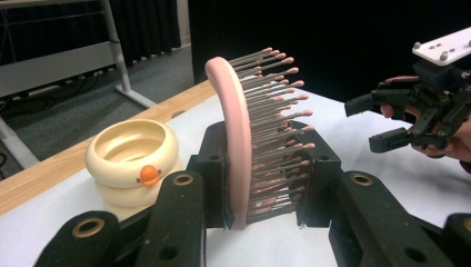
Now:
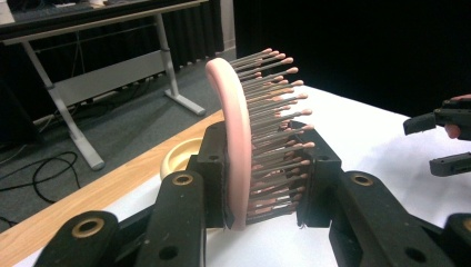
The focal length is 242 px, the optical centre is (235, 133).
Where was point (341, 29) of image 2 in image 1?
[292, 26]
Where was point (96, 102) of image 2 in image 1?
[32, 97]
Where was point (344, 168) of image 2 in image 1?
hidden
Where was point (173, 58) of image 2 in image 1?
[125, 51]
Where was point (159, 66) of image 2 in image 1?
[108, 59]
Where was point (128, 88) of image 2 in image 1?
[72, 82]
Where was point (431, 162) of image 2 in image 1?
[370, 139]
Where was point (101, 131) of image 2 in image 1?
[38, 129]
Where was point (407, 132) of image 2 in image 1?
[348, 114]
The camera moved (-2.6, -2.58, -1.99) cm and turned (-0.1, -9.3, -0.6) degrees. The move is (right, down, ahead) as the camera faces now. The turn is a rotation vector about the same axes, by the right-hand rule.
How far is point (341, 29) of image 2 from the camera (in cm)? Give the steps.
In image 1: (292, 26)
Lens distortion: small
Without the rotation = (292, 26) rotated by (0.1, 9.3, 0.6) degrees = (337, 21)
Shift in y = 21 − 29 = -8 px, too small to triangulate
Estimated depth ≈ 98.8 cm
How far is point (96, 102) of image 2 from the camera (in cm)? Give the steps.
In image 1: (32, 97)
Lens distortion: small
Without the rotation = (32, 97) rotated by (0.1, 9.3, 0.6) degrees = (92, 99)
Shift in x = 92 − 96 = -4 px, too small to triangulate
Estimated depth ≈ 197.6 cm
